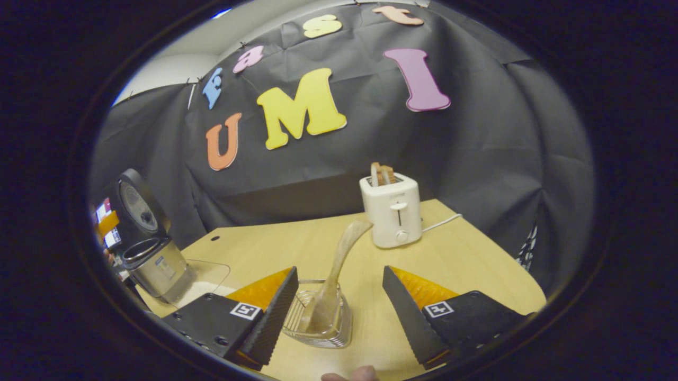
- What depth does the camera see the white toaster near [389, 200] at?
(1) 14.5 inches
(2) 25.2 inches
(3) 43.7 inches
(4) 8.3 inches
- 1
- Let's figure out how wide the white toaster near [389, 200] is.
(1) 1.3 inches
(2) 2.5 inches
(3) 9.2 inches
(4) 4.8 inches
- 4
